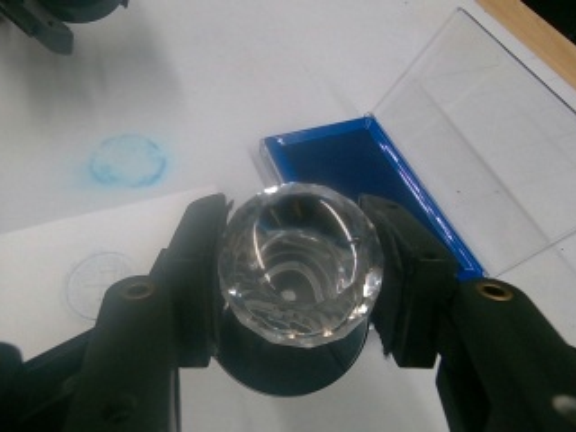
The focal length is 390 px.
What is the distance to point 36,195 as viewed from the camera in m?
0.224

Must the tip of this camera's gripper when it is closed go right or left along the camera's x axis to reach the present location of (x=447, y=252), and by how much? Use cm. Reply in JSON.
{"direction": "right", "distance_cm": 3.1}

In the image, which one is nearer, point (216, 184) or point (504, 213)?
point (216, 184)

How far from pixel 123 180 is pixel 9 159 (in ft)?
0.242

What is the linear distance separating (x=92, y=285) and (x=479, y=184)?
0.262 m

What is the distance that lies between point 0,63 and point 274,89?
20.7 cm

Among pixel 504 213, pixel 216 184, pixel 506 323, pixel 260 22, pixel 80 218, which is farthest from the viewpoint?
pixel 260 22

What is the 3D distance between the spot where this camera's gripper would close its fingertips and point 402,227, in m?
0.034

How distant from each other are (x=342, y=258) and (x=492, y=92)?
20.0cm

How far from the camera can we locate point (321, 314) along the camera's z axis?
0.081 m

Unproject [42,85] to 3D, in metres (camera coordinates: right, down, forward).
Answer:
(-0.180, -0.096, 0.272)

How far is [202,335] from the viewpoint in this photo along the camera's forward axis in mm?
77

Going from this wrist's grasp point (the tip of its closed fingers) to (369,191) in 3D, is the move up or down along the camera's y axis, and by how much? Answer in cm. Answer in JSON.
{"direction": "up", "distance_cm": 2.2}

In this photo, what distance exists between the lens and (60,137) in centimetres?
25.0

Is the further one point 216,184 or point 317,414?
point 216,184

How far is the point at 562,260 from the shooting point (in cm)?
26.4

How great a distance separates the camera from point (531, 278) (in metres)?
0.252

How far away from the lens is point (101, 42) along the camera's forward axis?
12.07 inches

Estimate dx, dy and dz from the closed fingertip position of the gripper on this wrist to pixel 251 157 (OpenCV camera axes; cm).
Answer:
(-2.6, -4.7, 15.4)

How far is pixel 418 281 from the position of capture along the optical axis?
0.255ft

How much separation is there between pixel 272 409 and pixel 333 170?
5.68 inches

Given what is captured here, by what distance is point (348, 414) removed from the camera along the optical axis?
0.622ft

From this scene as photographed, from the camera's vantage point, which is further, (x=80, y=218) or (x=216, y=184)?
(x=216, y=184)

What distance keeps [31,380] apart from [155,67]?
0.944 feet

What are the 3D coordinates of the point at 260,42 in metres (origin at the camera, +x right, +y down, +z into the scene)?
(-0.025, -0.151, 0.338)

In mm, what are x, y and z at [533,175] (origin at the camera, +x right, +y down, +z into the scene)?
(181, -30, 302)

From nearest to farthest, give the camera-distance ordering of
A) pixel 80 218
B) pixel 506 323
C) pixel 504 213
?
pixel 506 323, pixel 80 218, pixel 504 213
